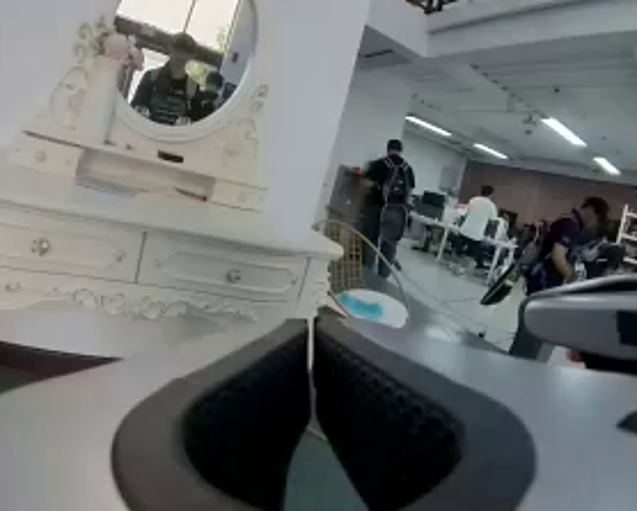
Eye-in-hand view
**Determine whether pixel x=294, y=42 is positioned farther from the camera than pixel x=461, y=72. Answer yes or no.**
No.

**Depth of pixel x=202, y=21 minus depth of pixel x=28, y=372?**
23.9 cm.

**So how far away from us is pixel x=65, y=1 in this picture?**
64.5 cm.

**Could you estimate how much farther pixel x=422, y=10 is from the camera than pixel x=182, y=218?**
207.8 cm.

